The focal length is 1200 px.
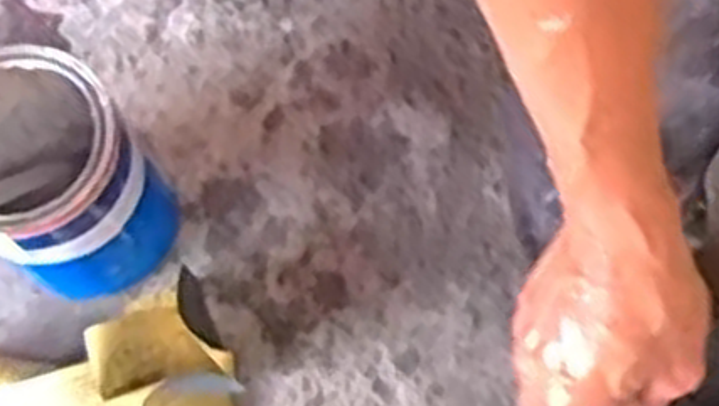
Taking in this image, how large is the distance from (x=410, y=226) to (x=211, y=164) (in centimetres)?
21.6

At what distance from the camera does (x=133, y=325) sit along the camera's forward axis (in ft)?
3.82

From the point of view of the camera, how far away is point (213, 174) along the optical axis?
1.27 meters

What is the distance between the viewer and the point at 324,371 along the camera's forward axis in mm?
1191

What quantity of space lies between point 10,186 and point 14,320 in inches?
7.35

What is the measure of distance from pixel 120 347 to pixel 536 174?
0.50 metres

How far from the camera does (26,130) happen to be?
1251mm

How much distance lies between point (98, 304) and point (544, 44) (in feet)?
3.00

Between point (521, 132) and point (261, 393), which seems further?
point (261, 393)

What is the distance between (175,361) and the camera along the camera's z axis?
114.7 cm

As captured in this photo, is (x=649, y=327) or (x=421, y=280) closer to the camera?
(x=649, y=327)

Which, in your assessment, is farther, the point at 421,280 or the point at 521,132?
the point at 421,280

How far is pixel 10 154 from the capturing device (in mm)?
1256

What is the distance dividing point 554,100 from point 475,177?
80.9 centimetres

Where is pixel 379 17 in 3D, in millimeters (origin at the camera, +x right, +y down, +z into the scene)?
(23, -198, 1314)

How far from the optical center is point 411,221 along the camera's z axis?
123.9 cm

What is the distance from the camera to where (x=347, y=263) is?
1.23 metres

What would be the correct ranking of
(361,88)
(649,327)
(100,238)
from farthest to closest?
(361,88) → (100,238) → (649,327)

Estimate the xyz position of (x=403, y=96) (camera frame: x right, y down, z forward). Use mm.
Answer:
(47, -111, 1275)

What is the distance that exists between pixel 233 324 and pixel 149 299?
0.09 metres

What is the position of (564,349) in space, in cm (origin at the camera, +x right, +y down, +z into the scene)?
(8.5, 6.1, 49.0)

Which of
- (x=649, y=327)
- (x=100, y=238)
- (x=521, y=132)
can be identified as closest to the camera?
(x=649, y=327)

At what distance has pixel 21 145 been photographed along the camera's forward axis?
4.131ft
